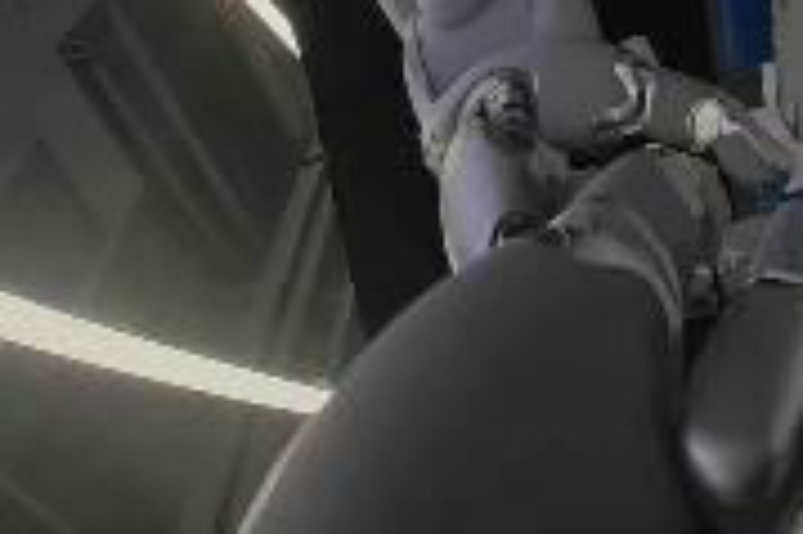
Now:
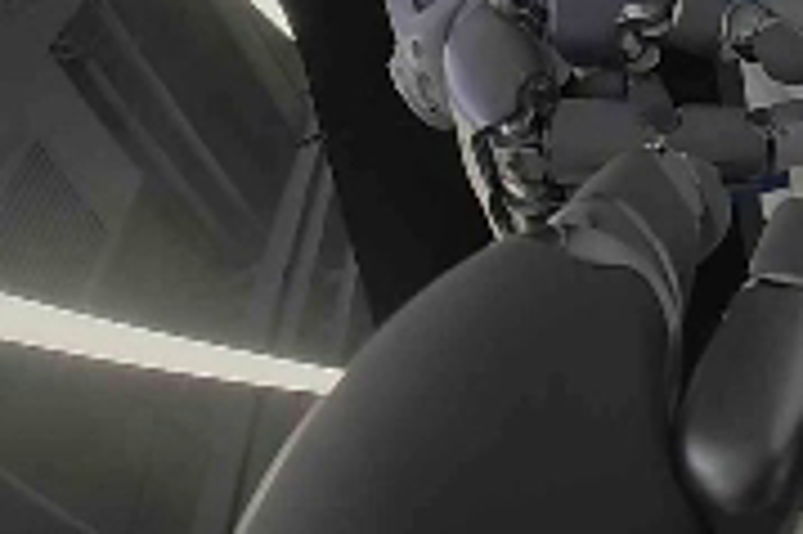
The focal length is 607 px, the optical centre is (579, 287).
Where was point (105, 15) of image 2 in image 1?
[114, 18]
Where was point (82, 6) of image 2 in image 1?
[92, 8]
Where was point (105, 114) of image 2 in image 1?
[109, 118]
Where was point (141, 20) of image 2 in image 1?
[150, 27]
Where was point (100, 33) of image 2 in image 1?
[109, 36]
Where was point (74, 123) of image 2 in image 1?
[77, 124]
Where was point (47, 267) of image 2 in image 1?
[43, 266]
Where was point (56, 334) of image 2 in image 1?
[48, 335]
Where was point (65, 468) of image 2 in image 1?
[51, 470]
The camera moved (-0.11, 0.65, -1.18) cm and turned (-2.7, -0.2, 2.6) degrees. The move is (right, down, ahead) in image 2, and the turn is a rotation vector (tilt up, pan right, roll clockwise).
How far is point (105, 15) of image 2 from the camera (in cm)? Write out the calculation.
Match in image 1: (114, 18)
Lens distortion: too large to triangulate
Estimated depth ≈ 243.6 cm
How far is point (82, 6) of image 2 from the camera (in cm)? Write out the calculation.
Match in image 1: (92, 8)
Lens distortion: too large to triangulate
Estimated depth ≈ 230.8 cm
